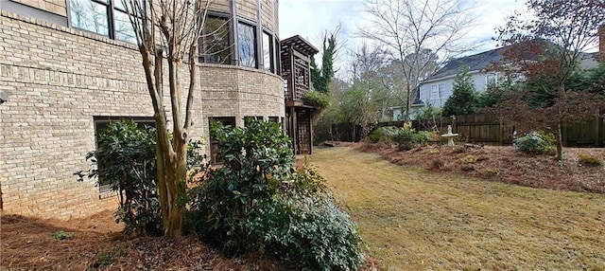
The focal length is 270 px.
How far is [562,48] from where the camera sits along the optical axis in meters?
7.71

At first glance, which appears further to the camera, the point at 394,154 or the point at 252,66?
the point at 394,154

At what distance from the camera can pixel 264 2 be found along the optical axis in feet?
33.8

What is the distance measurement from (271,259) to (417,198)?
4374mm

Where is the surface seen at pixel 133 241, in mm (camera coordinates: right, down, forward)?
(-1948, 1217, 3154)

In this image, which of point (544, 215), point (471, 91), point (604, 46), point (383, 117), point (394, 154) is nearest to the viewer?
point (544, 215)

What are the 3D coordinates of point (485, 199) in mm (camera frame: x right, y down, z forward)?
(3907, 1363, 5836)

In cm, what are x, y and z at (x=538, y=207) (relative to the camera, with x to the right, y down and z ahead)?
(445, 135, 516)

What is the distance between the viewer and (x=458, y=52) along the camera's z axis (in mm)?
18594

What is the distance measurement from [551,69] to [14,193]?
489 inches

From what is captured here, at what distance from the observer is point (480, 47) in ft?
59.3

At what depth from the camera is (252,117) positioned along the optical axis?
3143 mm

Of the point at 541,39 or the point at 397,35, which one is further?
the point at 397,35

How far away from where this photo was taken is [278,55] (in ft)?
37.9

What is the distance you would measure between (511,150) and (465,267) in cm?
824

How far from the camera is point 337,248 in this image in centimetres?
283

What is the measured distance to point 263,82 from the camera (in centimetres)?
1007

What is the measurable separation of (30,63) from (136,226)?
11.7ft

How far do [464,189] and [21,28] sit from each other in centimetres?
937

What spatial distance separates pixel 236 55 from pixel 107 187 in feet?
17.6

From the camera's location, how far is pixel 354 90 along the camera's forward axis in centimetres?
2031

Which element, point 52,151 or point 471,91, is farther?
point 471,91

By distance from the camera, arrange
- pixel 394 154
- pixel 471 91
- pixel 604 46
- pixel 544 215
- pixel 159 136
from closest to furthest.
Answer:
pixel 159 136 < pixel 544 215 < pixel 604 46 < pixel 394 154 < pixel 471 91
